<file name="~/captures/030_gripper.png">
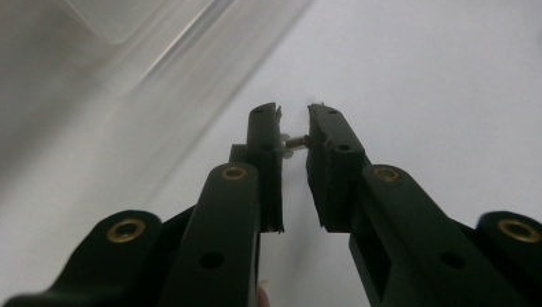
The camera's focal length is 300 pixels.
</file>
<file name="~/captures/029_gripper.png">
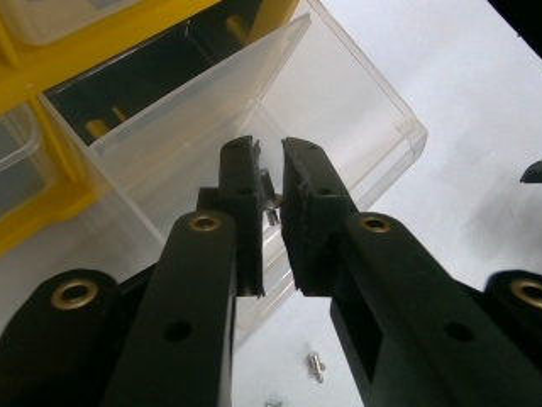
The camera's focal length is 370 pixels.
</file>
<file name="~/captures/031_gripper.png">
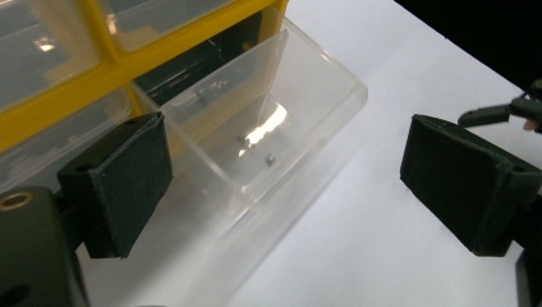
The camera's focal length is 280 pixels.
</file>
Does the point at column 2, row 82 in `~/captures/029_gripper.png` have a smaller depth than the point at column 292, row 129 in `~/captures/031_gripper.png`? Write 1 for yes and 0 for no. 1
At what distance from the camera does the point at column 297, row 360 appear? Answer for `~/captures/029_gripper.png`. 21.9 cm
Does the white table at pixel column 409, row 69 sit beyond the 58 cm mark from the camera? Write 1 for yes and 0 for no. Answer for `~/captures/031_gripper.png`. 0
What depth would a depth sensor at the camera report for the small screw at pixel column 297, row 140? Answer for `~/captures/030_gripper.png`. 12.7 cm
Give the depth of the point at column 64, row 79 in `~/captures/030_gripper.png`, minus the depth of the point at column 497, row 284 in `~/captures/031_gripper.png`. -12.0 cm
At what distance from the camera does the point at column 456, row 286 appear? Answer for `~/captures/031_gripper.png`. 24.5 cm
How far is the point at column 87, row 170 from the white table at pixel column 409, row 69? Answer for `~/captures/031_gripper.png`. 38.9 cm
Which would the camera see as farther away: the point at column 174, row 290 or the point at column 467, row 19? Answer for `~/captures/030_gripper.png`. the point at column 467, row 19
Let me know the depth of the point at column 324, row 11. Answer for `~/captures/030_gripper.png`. 14.9 cm
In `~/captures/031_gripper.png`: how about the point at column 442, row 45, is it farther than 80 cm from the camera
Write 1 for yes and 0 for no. 0
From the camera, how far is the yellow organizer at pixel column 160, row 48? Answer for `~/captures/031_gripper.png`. 15.2 cm
